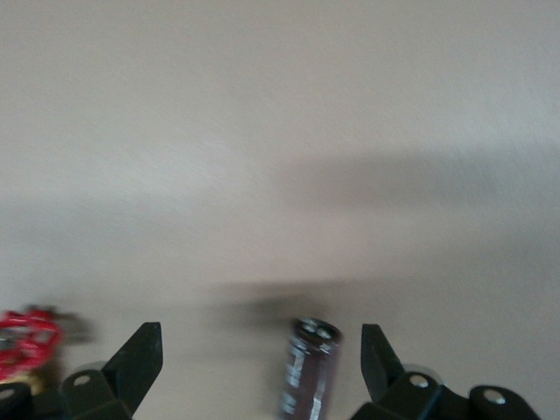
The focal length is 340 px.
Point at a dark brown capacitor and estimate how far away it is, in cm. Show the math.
Location: (316, 340)
Opposite edges: (287, 367), (333, 376)
Apparent size = sqrt((333 - 287)**2 + (376 - 367)**2) = 47 px
Actual size ~ 2.7 cm
Distance from the camera = focal length * actual size / apparent size = 340 * 2.7 / 47 = 19.5 cm
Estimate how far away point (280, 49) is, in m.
0.19
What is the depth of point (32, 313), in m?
0.21
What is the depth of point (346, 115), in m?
0.19
